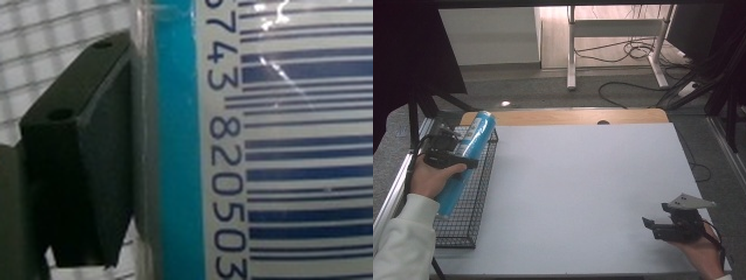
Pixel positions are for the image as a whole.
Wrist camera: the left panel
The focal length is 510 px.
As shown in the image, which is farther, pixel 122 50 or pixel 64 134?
pixel 122 50

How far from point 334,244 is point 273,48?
28 millimetres

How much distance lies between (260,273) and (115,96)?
1.60 inches

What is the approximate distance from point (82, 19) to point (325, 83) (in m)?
0.233

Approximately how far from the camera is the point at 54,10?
0.283 metres

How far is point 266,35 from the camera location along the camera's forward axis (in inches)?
2.71

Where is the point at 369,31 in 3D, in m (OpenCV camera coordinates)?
(0.025, -0.015, 0.067)

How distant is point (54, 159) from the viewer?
8.1cm

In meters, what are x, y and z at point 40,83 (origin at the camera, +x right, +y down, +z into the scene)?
(-0.074, -0.030, 0.278)

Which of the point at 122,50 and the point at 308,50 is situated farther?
the point at 122,50

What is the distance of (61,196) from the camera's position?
8.4cm

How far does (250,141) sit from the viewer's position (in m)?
0.070

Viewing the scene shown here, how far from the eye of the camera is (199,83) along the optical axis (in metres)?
0.073

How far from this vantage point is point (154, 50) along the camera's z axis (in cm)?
7.8

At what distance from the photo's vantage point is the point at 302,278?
2.70 inches
